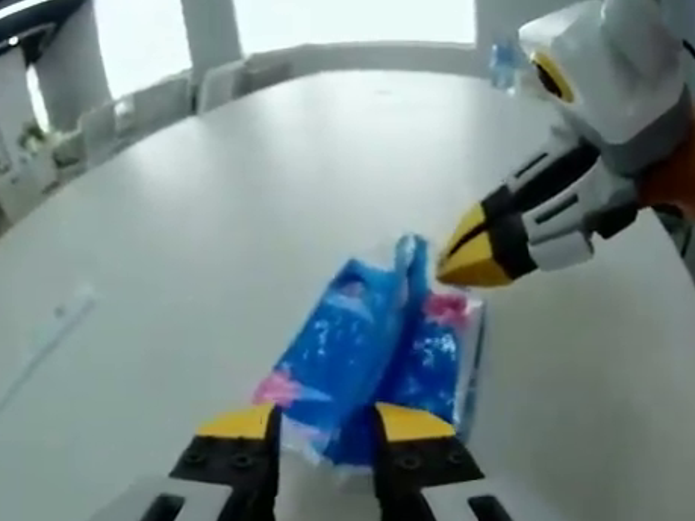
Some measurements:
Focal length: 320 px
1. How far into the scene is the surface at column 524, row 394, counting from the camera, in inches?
6.0 in
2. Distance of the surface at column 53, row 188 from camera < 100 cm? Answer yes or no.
no
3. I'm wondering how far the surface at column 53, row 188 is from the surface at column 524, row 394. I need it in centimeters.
315.3 cm
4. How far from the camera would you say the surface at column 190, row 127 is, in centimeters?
76.7 cm
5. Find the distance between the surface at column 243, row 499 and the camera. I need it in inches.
2.3 in
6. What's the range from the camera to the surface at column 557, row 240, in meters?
0.128 m
